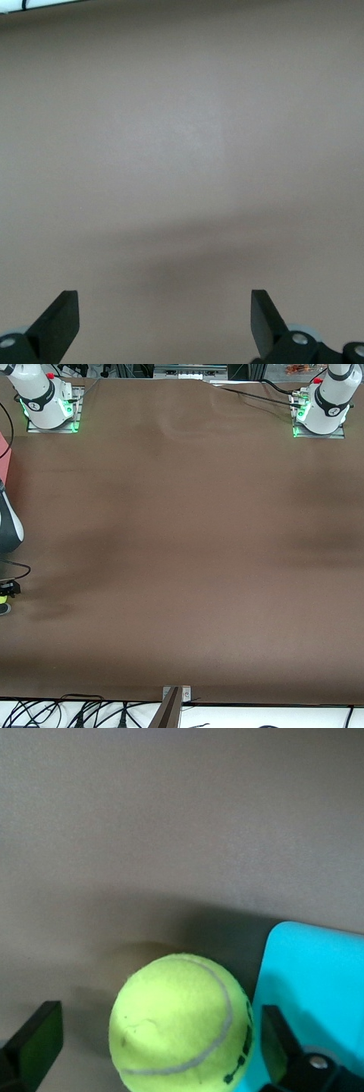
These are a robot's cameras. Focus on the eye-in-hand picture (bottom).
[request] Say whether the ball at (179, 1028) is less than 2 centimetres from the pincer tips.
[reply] Nope.
